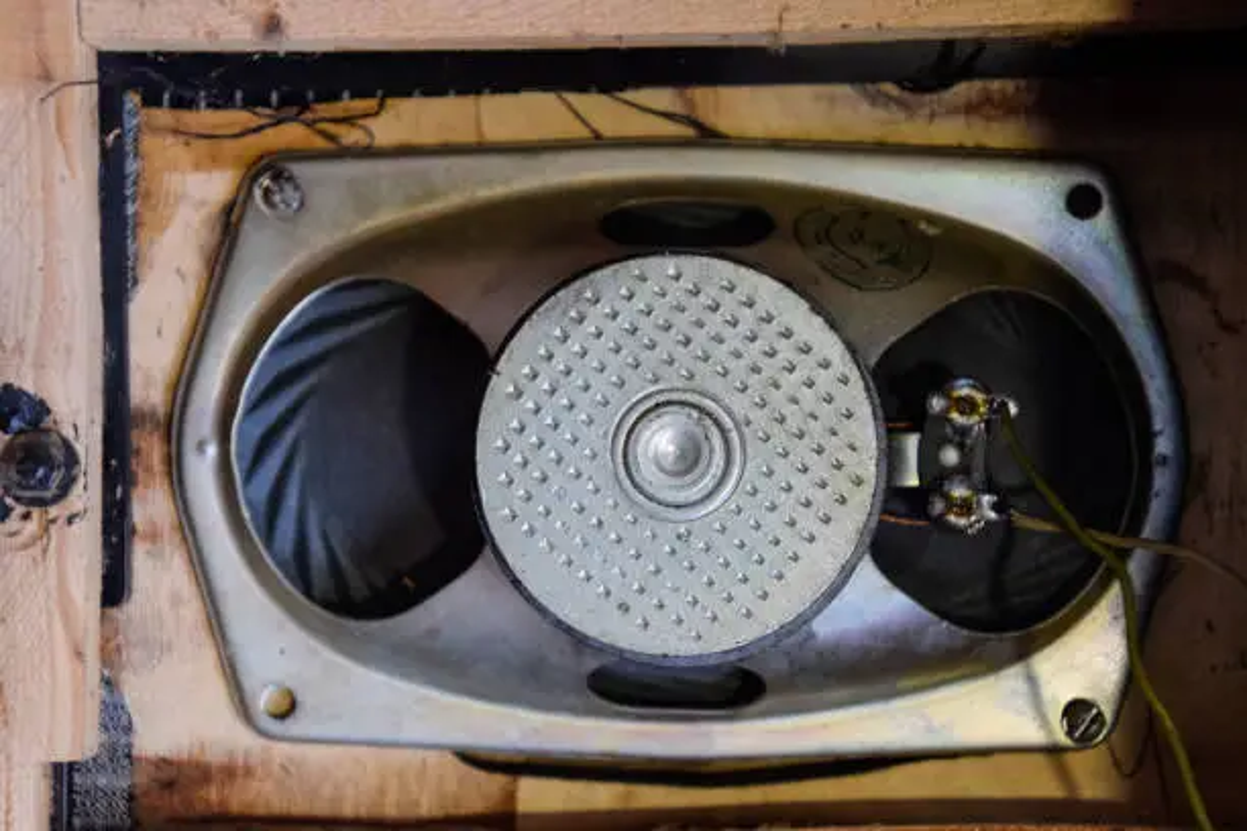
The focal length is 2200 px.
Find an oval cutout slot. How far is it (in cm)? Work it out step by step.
Pixel: (675, 687)
Endpoints: (587, 681), (765, 689)
Apparent span = √((765 − 587)² + (689 − 681)²) = 178 px
Actual span ≈ 2.9 cm
Distance = focal length × actual span ÷ apparent span = 2200 × 2.9 ÷ 178 = 35.8 cm
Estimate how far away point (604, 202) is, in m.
0.35
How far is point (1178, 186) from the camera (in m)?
0.34
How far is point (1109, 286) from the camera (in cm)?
34.4
